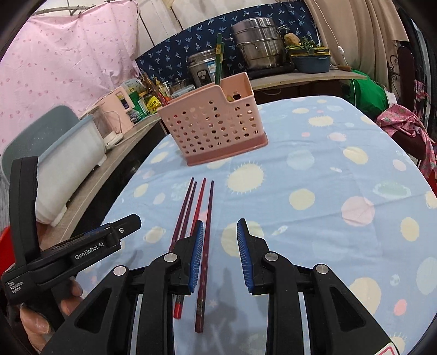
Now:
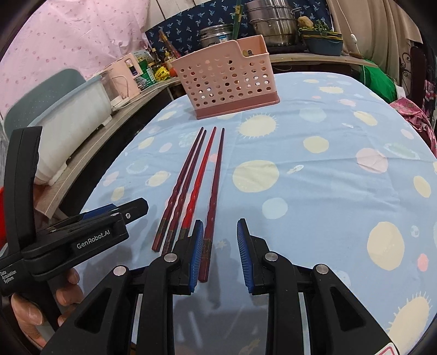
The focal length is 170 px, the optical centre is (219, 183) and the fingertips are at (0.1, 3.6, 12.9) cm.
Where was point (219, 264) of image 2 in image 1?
[211, 317]
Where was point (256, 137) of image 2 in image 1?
[243, 193]
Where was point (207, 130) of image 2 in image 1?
[197, 182]
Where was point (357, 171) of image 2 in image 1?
[341, 227]
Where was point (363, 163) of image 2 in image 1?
[348, 216]
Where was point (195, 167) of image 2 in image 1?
[187, 226]
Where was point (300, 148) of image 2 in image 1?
[286, 205]
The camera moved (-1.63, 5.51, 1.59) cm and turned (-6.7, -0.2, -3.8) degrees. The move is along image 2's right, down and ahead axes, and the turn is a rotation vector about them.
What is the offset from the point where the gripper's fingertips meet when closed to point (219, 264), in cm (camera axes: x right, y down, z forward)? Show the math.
Same point in image 1: (211, 317)
Lens distortion: too large to triangulate
Depth by eye ~ 13.5 cm
Right of the camera ~ 0.0 cm
Down from the camera ~ 7.0 cm
Offset = (right, down, depth) - fingertips = (0.0, 7.0, 13.5) - (0.1, 3.6, 12.9) = (-0.1, 3.4, 0.6) cm
Between the fingers? no
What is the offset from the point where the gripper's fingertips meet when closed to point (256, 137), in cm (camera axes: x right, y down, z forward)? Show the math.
Same point in image 1: (243, 193)
Lens distortion: small
With the camera's turn undone = (243, 193) rotated by (6.7, 0.2, 3.8) degrees = (244, 175)
Shift in y = 175 - 137 = 38 px
Pixels from centre = 175 - 183 = -8 px
Depth = (focal length * move down - pixels from centre * move ahead) / shift = (170 * 5.51 - (-8) * 1.59) / 38 = (936.7 - (-12.72)) / 38 = 949.42 / 38 = 25.0 cm
Right of the camera ~ 5.7 cm
Down from the camera ~ -7.1 cm
Offset = (right, down, depth) - fingertips = (5.7, -7.1, 25.0) - (0.1, 3.6, 12.9) = (5.6, -10.7, 12.1) cm
Between the fingers? no
